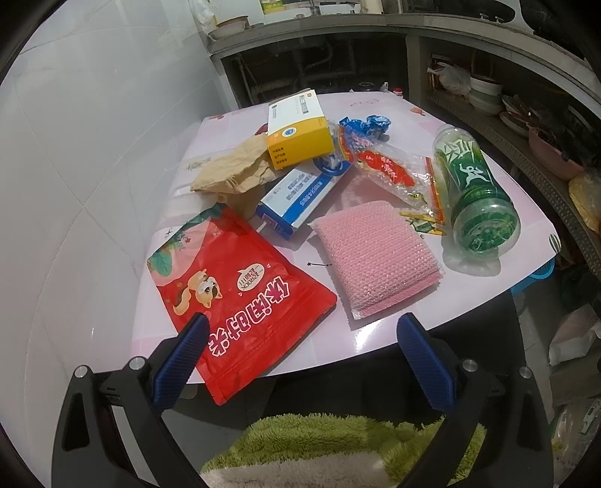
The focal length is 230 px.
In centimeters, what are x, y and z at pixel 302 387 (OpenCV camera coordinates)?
(0.2, 12.9, 19.4)

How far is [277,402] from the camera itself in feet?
0.643

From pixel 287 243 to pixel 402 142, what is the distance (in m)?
0.223

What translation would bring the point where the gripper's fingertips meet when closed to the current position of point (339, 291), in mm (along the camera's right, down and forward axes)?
(35, 0, 71)

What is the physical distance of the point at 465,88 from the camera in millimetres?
604

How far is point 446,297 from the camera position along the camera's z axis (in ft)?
0.566

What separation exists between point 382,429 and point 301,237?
8.16 inches

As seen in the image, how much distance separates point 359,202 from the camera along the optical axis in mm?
260

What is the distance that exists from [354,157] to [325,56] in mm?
1382

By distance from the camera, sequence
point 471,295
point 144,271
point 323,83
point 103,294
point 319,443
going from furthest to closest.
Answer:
point 323,83 → point 144,271 → point 103,294 → point 471,295 → point 319,443

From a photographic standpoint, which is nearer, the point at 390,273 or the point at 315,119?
the point at 390,273

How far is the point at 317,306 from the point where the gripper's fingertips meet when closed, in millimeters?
61

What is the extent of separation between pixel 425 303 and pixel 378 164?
0.531 feet

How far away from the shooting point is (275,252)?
0.794ft

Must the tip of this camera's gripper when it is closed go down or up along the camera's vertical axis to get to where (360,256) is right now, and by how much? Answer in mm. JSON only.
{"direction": "up", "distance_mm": 31}

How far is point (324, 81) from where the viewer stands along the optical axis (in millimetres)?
1192

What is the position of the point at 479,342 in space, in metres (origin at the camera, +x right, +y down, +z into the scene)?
(0.141, 0.071, 0.131)

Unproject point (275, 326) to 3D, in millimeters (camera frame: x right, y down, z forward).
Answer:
(-21, 63, 190)

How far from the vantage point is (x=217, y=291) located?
22.5 cm

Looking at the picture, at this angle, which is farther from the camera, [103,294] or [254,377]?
[103,294]

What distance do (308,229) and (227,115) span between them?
47.6 cm

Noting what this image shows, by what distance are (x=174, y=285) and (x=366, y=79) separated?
1571 mm

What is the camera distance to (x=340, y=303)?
0.195 m

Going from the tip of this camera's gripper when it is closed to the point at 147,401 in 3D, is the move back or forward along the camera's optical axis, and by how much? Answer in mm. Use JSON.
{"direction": "back", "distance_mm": 84}

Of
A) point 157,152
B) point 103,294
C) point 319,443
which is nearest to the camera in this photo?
point 319,443

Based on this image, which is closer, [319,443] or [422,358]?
[422,358]

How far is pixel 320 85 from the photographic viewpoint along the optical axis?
122.0 cm
